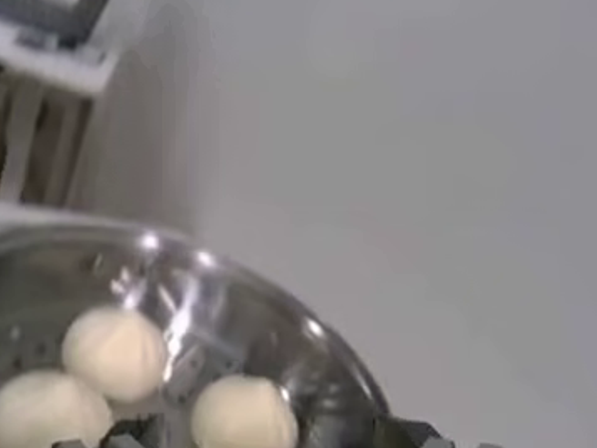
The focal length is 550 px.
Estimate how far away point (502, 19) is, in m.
0.52
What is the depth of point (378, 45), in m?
0.66
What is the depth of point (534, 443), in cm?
48.1
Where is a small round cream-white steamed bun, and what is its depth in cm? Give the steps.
Position in the image: (244, 425)
Endpoints: (191, 425), (296, 425)
Span in pixels = 296 - 191 = 105 px
True span ~ 7.2 cm
Depth = focal length * true span / span in pixels = 550 * 7.2 / 105 = 37.7 cm
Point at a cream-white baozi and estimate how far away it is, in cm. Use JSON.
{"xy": [114, 353], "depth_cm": 37.8}
